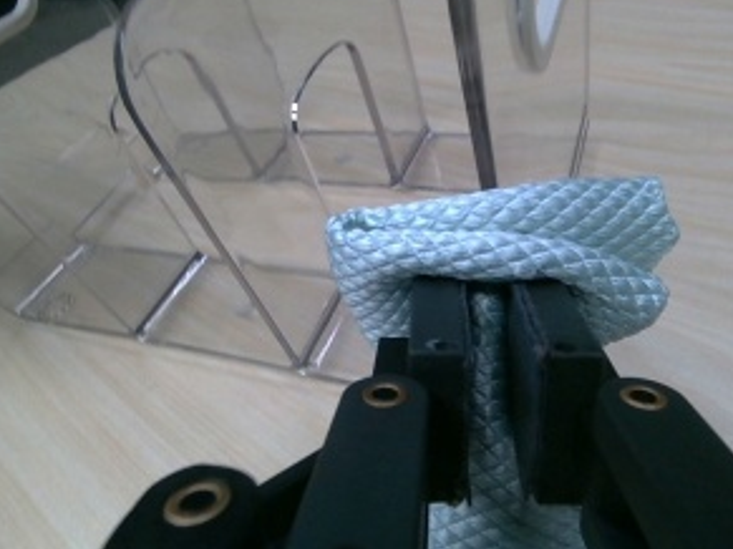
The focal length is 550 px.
depth check: the spot at pixel column 630, row 122 beyond the spot at pixel column 641, row 21?
Options: Yes | No
-> No
please estimate depth for the spot at pixel column 683, row 44
Options: 10.7 in | 18.5 in | 32.2 in
-> 10.7 in
depth from camera for the spot at pixel column 36, row 386
Options: 6.6 in | 9.5 in
-> 9.5 in
Which sits closer to the camera, the spot at pixel column 122, row 222 or the spot at pixel column 23, row 474, in this frame?
Options: the spot at pixel column 122, row 222 | the spot at pixel column 23, row 474
-> the spot at pixel column 23, row 474
